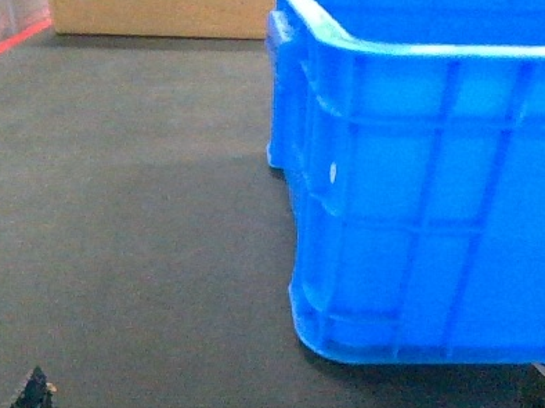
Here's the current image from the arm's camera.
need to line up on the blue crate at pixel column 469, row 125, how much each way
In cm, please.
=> 8.5 cm to the right / 0.2 cm up
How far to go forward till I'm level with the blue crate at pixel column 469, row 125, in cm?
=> Roughly 14.7 cm
